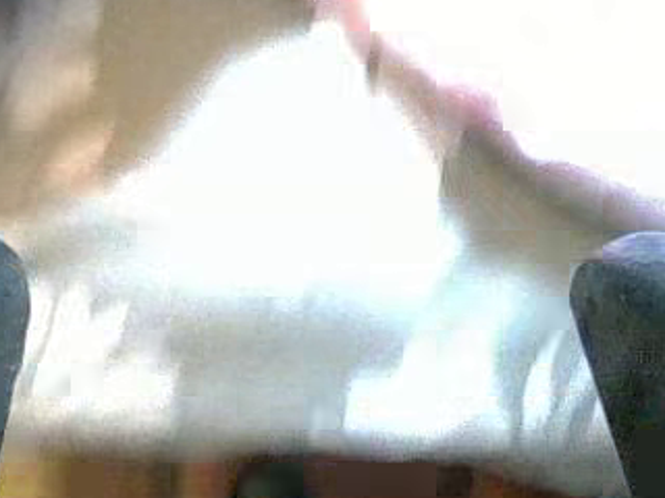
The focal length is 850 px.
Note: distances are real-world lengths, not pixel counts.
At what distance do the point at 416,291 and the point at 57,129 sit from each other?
10.6 centimetres

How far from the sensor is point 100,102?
213 millimetres

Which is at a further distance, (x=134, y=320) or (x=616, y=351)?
(x=134, y=320)

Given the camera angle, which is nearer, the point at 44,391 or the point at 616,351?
the point at 616,351

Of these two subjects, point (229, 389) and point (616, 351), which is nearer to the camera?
point (616, 351)

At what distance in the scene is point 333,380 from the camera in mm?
239

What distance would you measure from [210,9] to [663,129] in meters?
0.12

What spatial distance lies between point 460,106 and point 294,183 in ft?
0.16

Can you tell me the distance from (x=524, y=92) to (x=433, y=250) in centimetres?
4.7

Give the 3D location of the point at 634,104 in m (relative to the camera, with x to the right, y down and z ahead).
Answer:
(0.073, -0.036, 0.213)

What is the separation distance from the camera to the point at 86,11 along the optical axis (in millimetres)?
210

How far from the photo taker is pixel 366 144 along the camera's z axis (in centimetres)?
22.2

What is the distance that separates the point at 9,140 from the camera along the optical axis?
0.21m

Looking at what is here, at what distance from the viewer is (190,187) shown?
0.22 metres

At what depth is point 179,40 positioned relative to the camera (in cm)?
21.4

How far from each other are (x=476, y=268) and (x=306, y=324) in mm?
49

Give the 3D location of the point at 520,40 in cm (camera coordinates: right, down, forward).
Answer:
(4.6, -5.2, 21.4)

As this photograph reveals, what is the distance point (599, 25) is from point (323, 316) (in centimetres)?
10.3

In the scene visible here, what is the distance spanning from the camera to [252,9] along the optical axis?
0.22 m

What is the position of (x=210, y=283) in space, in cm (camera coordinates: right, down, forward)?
(-3.3, 0.9, 22.6)

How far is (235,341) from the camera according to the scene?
232 millimetres
